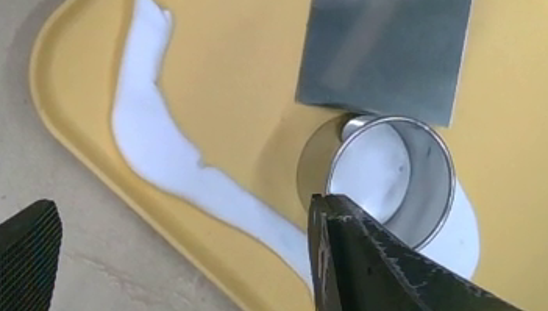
Q: Please tell me the depth of the surface at (483, 63) as seen from the camera. I need it in centimetres. A rough figure will do. Write numbers in words.
A: thirty-three centimetres
Q: Please tell me the depth of the surface at (263, 52) as seen from the camera. I need it in centimetres. A rough figure will do. Write numbers in words.
A: twenty-nine centimetres
Q: Please tell me the depth of the surface at (311, 142) as seen from the camera. I need it in centimetres. A rough figure will do. Write numbers in words.
A: thirty centimetres
